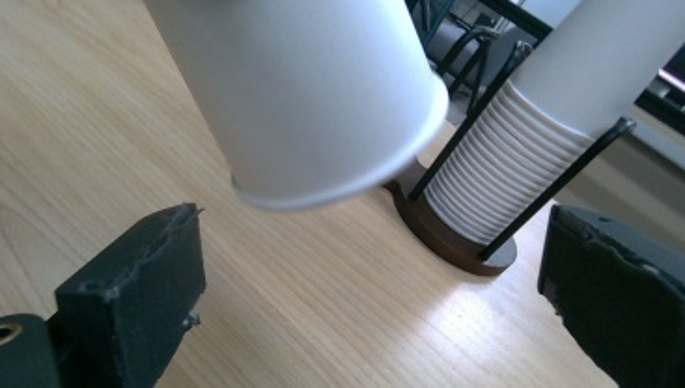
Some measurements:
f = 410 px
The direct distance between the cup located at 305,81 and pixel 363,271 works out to 15.7 centimetres.
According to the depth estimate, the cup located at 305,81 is 9.4 centimetres from the camera.
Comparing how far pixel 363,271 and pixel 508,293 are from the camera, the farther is pixel 508,293.
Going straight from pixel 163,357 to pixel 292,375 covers 10.3 centimetres.
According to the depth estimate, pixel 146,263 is 6.7 centimetres from the camera.
